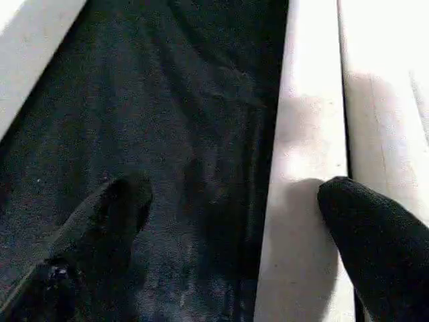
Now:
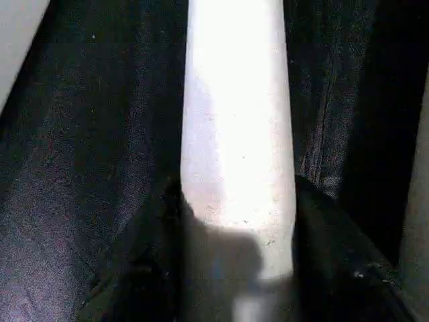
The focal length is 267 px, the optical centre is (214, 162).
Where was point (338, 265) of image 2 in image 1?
on the gripper
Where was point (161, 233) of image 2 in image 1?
on the gripper
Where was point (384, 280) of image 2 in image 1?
on the gripper
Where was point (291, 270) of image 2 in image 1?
out of view
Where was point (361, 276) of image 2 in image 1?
on the gripper
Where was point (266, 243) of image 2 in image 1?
out of view
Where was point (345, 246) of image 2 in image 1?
on the gripper
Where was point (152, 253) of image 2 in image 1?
on the gripper
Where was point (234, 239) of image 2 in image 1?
out of view
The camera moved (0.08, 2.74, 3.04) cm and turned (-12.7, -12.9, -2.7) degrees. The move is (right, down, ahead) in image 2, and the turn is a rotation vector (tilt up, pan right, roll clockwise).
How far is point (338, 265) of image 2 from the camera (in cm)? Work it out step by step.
Same point in image 1: it moves with the camera, so can't triangulate
Depth ≈ 6.8 cm
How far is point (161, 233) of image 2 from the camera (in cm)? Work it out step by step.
Same point in image 1: it moves with the camera, so can't triangulate
Depth ≈ 7.5 cm
